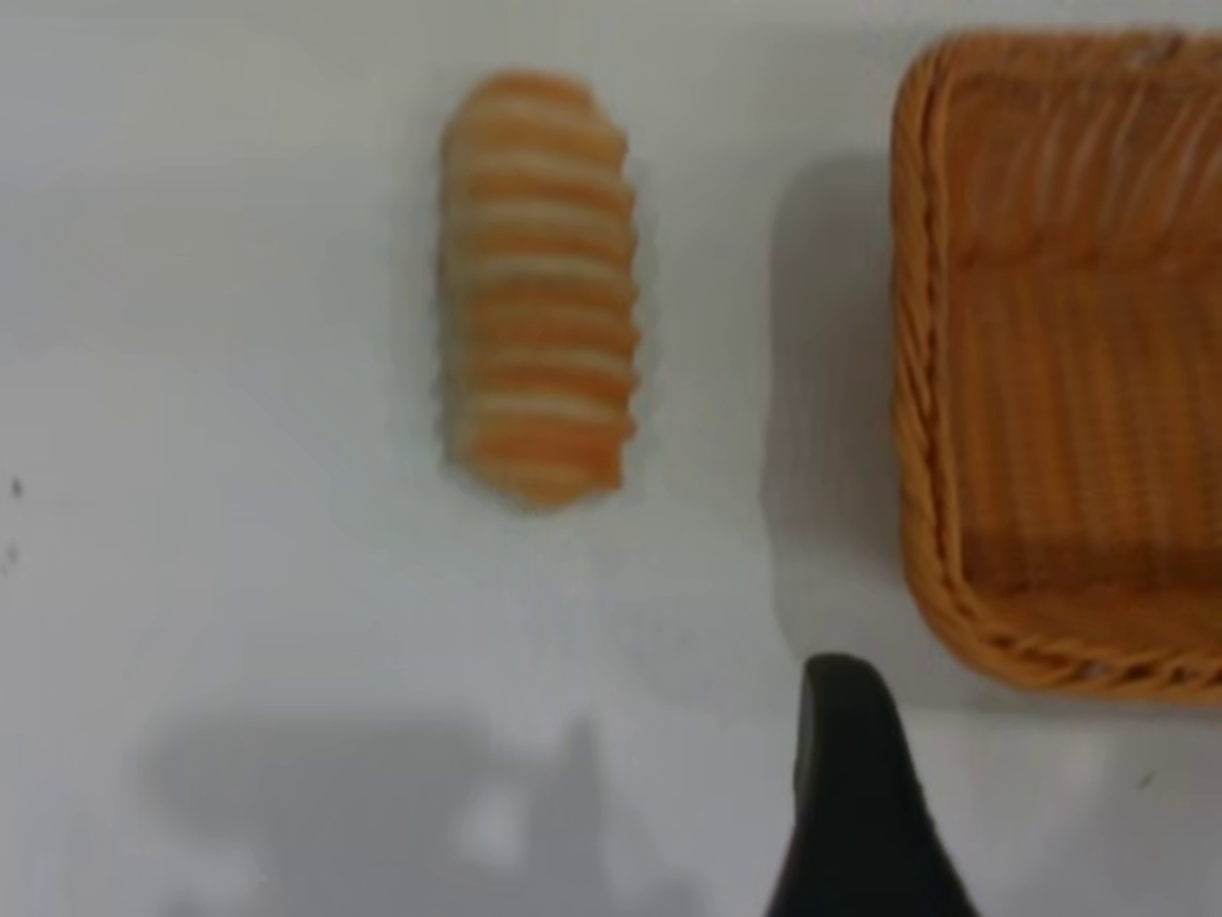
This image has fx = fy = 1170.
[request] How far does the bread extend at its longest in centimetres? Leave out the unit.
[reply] 14.3
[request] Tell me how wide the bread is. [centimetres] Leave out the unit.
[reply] 6.1
